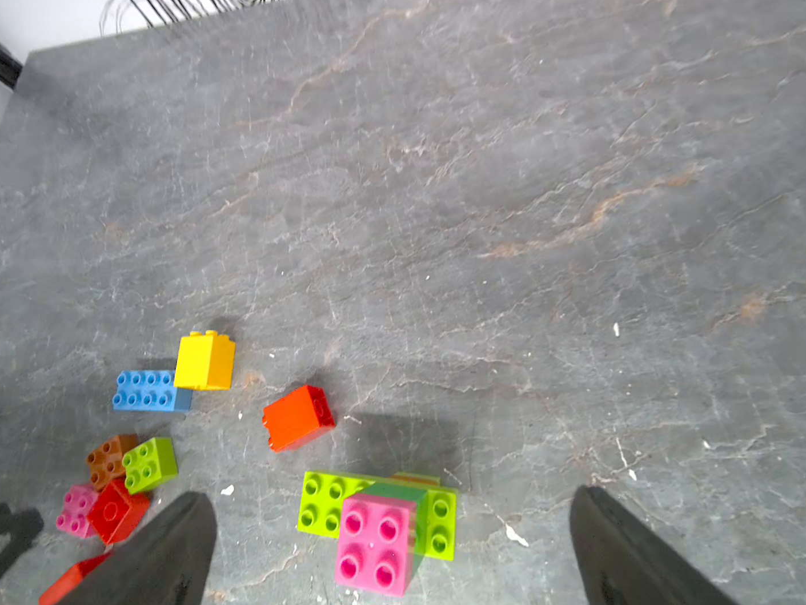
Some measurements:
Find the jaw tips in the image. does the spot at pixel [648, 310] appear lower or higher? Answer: Higher.
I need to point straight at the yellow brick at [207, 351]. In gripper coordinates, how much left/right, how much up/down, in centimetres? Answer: 15.5 centimetres to the left, 9.7 centimetres down.
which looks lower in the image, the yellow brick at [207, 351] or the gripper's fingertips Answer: The gripper's fingertips.
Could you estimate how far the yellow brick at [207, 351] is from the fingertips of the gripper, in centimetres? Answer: 27.0 centimetres.
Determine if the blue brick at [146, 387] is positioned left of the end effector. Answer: Yes.
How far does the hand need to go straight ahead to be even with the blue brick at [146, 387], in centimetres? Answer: 20.0 centimetres.
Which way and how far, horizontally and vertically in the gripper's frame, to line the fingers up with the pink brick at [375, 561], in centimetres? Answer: 0.8 centimetres to the left, 8.6 centimetres down.
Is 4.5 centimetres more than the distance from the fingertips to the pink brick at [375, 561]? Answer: No.
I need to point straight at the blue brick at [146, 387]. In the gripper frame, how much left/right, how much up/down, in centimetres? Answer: 21.7 centimetres to the left, 13.3 centimetres down.
